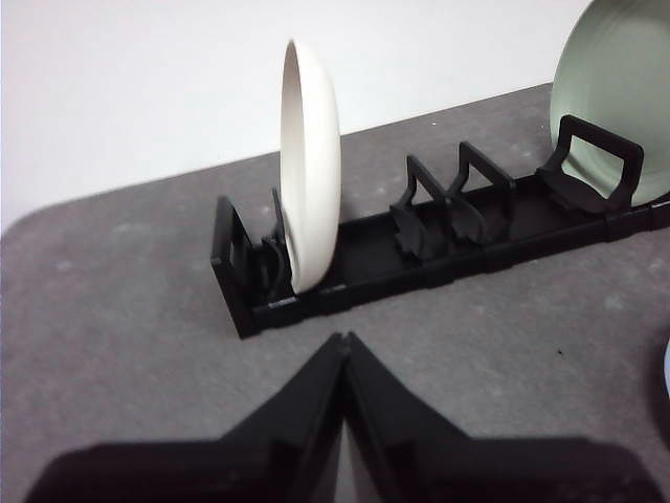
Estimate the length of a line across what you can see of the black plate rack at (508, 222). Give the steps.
Actual size ≈ 34.3 cm
Edge pixels: (215, 272), (642, 159)
Size in the image = √((642 - 215)² + (272 - 159)²) = 442 px
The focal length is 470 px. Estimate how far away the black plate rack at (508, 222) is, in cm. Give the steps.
Depth = focal length · actual size / size in the image = 470 · 34.3 / 442 = 36.5 cm
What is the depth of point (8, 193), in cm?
72.0
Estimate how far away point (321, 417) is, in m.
0.088
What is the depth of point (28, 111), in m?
0.668
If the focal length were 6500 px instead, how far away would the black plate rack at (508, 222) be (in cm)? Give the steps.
Depth = focal length · actual size / size in the image = 6500 · 34.3 / 442 = 504.4 cm
